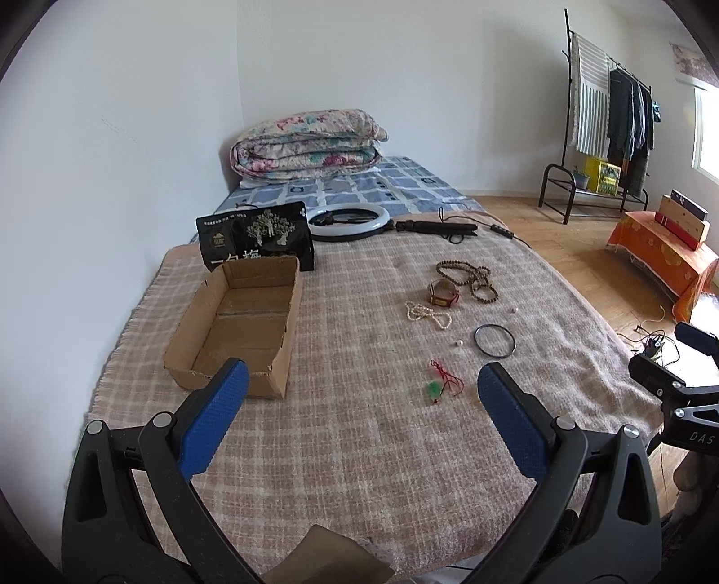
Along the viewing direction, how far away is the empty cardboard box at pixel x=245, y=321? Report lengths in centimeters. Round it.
Roughly 44 cm from the viewpoint.

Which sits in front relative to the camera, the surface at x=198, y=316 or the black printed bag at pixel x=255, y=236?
The closer one is the surface at x=198, y=316.

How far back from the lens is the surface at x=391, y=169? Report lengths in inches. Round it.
54 in or so.

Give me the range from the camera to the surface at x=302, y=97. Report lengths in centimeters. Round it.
Depth: 139 cm.

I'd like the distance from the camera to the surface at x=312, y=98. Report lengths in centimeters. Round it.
It's roughly 140 cm from the lens.

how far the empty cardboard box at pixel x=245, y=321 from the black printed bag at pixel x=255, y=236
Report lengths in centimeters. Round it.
The distance is about 18 cm.

